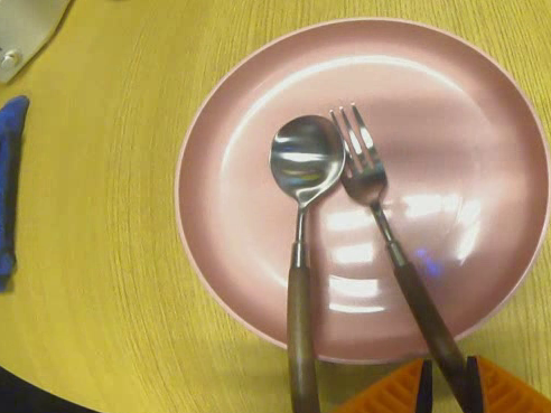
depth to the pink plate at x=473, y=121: 18.4 cm.
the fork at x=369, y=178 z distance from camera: 19.2 cm.
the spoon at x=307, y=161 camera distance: 19.6 cm.
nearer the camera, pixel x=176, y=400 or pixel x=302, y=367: Pixel x=302, y=367.
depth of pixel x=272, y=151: 20.4 cm.
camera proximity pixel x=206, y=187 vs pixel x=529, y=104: Pixel x=529, y=104.
